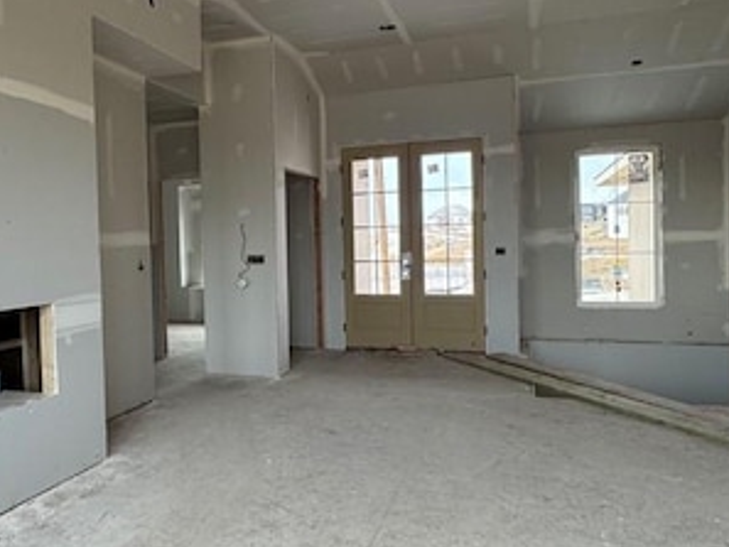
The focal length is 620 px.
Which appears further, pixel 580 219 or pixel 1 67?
pixel 580 219

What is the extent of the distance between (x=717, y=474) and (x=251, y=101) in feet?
14.7

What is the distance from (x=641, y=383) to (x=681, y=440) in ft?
15.7

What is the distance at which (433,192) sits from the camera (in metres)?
7.21

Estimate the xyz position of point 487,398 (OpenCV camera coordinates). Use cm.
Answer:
(91, 98, 511)

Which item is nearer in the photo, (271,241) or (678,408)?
(678,408)

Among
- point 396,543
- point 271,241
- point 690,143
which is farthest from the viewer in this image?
point 690,143

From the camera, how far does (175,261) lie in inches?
425

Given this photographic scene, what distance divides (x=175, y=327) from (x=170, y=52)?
679cm

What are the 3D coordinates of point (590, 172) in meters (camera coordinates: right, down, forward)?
(2.87, -1.34, 8.62)

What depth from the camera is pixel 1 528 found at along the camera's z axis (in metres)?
2.58

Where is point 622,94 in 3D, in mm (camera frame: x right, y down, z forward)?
(2881, -2082, 7562)

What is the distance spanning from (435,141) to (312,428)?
402 cm

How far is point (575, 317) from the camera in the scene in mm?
8733

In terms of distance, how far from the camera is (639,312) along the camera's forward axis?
8625mm

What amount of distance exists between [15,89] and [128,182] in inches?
72.8

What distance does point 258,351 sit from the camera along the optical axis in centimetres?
580

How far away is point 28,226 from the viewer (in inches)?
112

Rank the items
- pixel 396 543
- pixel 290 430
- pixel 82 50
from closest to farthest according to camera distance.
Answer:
pixel 396 543 → pixel 82 50 → pixel 290 430

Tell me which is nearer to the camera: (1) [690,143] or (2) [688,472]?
(2) [688,472]

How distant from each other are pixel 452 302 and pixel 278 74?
318 cm

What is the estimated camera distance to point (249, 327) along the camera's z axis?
582cm

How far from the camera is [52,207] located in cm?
300
